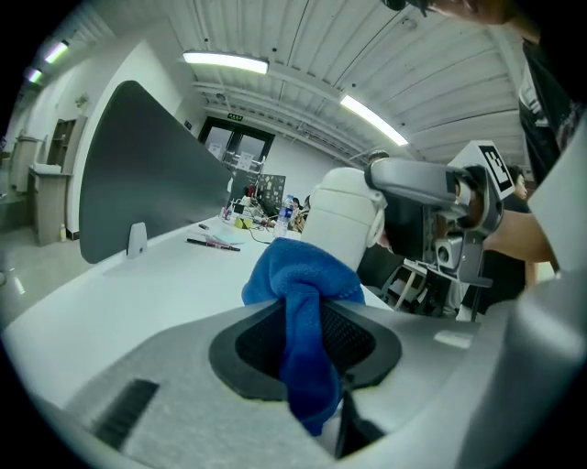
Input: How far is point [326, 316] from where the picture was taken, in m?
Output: The camera is 0.096 metres from point [326, 316].
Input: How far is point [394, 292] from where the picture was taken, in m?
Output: The camera is 2.297 metres from point [394, 292].
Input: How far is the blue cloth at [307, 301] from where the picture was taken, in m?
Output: The camera is 0.098 metres from the blue cloth at [307, 301].
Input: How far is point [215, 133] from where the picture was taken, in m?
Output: The camera is 2.861 metres from point [215, 133].
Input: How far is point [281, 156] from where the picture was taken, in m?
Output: The camera is 3.361 metres from point [281, 156].
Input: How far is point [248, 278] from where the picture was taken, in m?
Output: The camera is 0.264 metres from point [248, 278].
